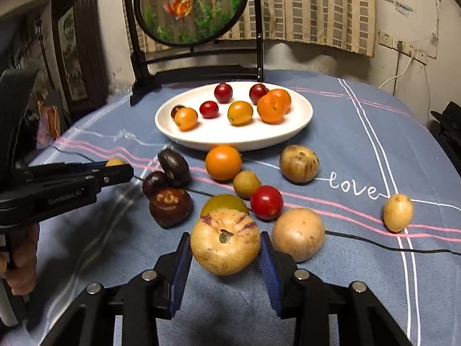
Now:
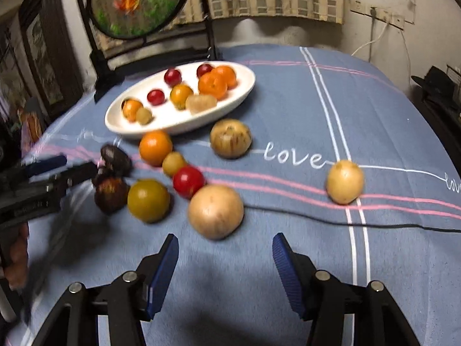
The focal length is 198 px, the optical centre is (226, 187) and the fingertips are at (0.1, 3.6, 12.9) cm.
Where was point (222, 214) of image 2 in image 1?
[313, 237]
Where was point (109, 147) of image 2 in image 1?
[172, 153]
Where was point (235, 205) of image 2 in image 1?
[322, 229]
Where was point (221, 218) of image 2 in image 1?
[312, 240]
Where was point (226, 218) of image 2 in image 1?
[317, 241]
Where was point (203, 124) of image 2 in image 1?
[267, 145]
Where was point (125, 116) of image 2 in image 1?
[177, 123]
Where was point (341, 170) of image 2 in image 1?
[398, 202]
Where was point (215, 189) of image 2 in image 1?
[305, 212]
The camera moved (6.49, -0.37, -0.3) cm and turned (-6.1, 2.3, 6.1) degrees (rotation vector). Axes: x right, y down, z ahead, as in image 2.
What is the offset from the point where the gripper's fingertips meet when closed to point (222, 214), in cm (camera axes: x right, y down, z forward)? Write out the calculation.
Match in image 1: (313, 237)
Lens distortion: too large to triangulate
Depth ~ 13.8 cm
Right of the camera = (x - centre x) * depth / focal length = (222 - 226) * 13.8 / 198 = -0.3 cm
Down from the camera = (y - centre y) * depth / focal length = (214 - 187) * 13.8 / 198 = 1.9 cm
Offset = (right, down, depth) - fingertips = (-0.3, 1.9, 13.8) - (0.1, 3.6, 12.9) = (-0.4, -1.7, 0.9) cm
Between the fingers? maybe
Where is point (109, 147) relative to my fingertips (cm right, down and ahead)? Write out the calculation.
Match in image 1: (172, 153)
Lens distortion: too large to triangulate
Depth ~ 19.8 cm
Right of the camera ~ -13.6 cm
Down from the camera ~ -4.7 cm
Offset = (right, down, depth) - fingertips = (-13.6, -4.7, 19.8) - (0.1, 3.6, 12.9) = (-13.7, -8.3, 6.9) cm
Between the fingers? no
